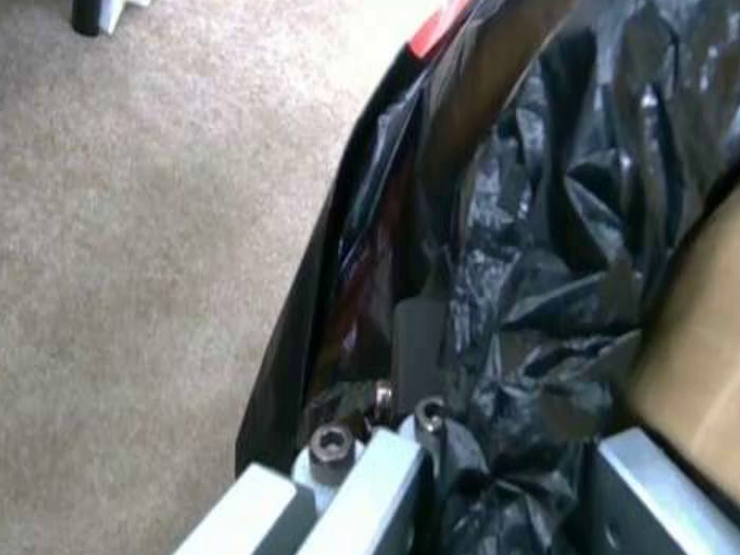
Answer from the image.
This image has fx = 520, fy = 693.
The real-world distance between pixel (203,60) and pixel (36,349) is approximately 323 millimeters.
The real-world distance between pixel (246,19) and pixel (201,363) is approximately 385 millimeters.
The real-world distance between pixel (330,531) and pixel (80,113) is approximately 543 millimeters.
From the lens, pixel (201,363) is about 476 millimeters away.
